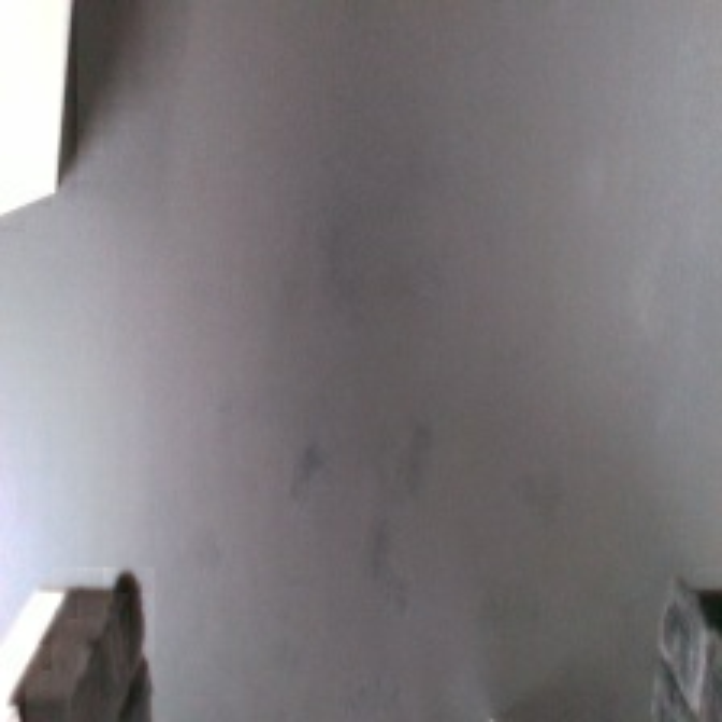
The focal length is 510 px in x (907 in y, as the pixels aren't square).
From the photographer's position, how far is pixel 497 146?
158 mm

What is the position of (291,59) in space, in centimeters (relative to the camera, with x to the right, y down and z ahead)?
(-2.3, -5.1, 15.5)

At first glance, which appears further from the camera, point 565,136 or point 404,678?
point 404,678

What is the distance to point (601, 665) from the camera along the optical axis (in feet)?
0.615

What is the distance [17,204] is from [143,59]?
0.151 ft

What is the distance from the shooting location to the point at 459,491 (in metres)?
0.178

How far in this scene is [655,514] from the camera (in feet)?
0.581

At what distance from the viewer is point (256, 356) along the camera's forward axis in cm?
17.1

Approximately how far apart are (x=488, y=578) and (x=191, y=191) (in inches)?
4.95

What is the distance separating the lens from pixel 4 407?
0.176 m

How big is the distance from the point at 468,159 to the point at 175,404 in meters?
0.108

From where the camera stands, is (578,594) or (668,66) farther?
(578,594)

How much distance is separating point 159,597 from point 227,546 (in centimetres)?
2.9

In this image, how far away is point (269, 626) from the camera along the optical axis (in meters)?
0.189

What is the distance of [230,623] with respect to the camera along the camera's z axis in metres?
0.189

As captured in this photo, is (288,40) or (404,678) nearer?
(288,40)

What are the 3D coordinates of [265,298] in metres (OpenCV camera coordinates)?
(-0.033, -0.011, 0.168)

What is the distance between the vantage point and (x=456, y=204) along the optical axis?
0.161 m

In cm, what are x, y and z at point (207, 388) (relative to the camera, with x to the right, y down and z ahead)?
(-5.4, 0.6, 17.4)

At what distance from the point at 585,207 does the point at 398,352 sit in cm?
6.4

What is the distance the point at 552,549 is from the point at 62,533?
0.175 meters
